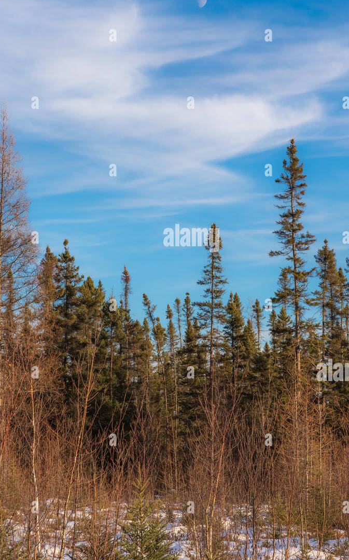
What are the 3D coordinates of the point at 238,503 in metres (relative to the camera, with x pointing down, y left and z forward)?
(8.26, -2.36, 20.39)

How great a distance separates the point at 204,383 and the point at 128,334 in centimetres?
1464

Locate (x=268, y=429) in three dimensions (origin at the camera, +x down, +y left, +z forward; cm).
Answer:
(442, -279, 1628)

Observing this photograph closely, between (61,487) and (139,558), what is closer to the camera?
(139,558)

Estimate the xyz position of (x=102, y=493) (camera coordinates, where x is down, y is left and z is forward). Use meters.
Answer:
(5.91, 1.99, 15.37)

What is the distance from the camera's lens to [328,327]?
53484mm

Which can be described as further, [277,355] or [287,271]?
[277,355]

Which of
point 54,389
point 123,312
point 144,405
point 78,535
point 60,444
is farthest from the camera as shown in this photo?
point 123,312

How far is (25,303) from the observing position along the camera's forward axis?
95.9 feet

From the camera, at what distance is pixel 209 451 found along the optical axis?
14.3 m

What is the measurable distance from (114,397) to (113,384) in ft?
6.13

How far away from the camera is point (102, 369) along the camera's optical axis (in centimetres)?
4793

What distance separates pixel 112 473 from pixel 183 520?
10041 mm

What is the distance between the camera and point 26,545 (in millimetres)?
15112

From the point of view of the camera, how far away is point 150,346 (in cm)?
5362

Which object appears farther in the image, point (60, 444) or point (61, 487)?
point (60, 444)

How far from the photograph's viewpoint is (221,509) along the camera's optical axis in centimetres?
1874

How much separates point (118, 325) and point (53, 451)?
1285 inches

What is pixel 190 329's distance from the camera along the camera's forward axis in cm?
5112

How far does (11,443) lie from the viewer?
17928 millimetres

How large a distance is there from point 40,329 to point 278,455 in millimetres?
14901

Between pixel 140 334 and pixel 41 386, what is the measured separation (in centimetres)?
3038

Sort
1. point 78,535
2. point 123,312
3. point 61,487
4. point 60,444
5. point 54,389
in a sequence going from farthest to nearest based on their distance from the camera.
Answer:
1. point 123,312
2. point 54,389
3. point 60,444
4. point 61,487
5. point 78,535
